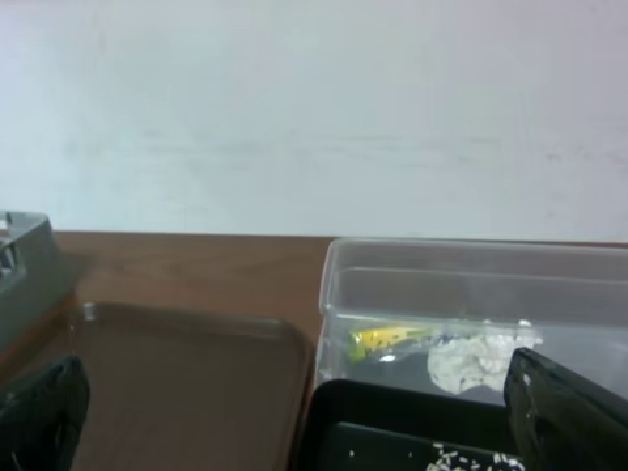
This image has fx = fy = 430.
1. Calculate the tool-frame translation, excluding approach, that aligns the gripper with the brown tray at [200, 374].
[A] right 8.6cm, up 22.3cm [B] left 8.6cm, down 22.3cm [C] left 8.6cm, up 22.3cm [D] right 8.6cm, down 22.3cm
B
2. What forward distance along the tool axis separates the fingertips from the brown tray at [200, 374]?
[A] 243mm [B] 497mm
A
